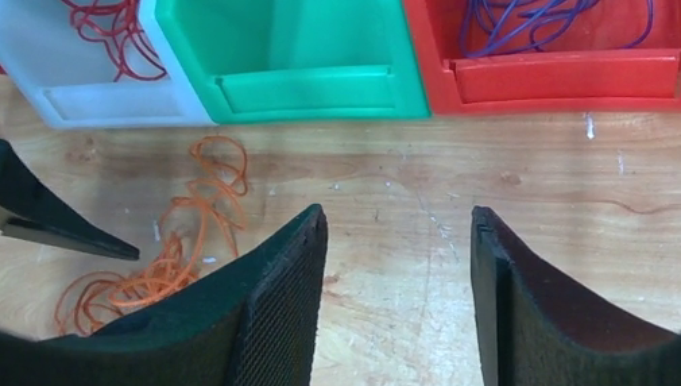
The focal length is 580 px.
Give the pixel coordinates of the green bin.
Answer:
(289, 88)

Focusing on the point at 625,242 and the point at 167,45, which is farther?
the point at 167,45

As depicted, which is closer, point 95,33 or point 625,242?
point 625,242

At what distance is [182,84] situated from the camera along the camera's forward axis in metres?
0.303

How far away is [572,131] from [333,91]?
0.115 m

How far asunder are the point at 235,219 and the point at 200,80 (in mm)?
84

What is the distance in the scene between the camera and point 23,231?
0.277 m

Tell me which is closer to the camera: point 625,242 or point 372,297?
point 625,242

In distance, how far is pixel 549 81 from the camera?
0.754 ft

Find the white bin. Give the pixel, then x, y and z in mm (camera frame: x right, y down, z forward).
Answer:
(100, 101), at (-133, -52, 343)

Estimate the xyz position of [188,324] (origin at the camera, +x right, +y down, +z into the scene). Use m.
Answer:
(-0.019, 0.017, 0.079)

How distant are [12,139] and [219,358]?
425mm

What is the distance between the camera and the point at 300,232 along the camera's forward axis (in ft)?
0.401

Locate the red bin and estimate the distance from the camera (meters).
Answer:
(572, 81), 0.226 meters

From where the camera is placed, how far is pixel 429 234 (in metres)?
0.288

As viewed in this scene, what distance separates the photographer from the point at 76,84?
37.3cm

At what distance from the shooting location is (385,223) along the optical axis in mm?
299

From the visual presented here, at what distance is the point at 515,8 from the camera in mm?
274

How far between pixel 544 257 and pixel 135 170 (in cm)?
25.4

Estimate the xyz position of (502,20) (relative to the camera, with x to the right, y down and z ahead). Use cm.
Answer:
(7.8, -8.3, 26.7)
